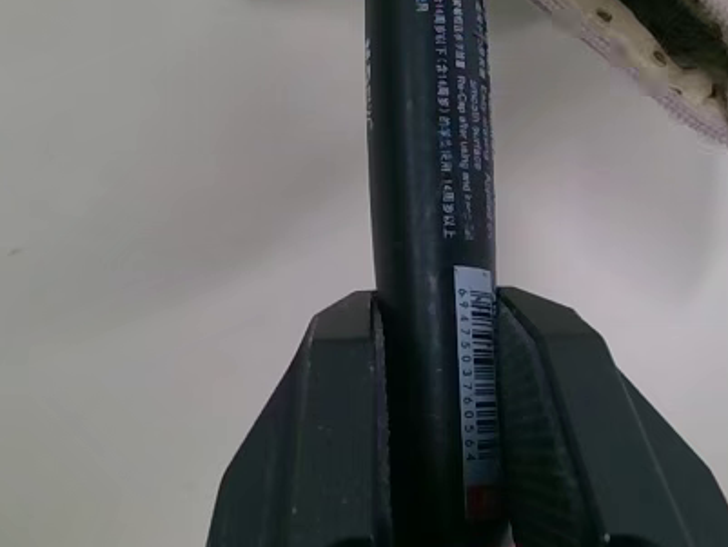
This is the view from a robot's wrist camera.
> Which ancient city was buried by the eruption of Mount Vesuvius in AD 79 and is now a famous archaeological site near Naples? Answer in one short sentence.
The city was Pompeii.
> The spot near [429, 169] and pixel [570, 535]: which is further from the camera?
the spot near [429, 169]
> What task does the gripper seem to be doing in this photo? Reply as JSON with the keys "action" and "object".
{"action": "gripping", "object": "marker or pen"}
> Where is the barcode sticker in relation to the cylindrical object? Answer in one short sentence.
The barcode sticker is on the side of the cylindrical object.
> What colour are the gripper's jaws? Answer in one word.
Black
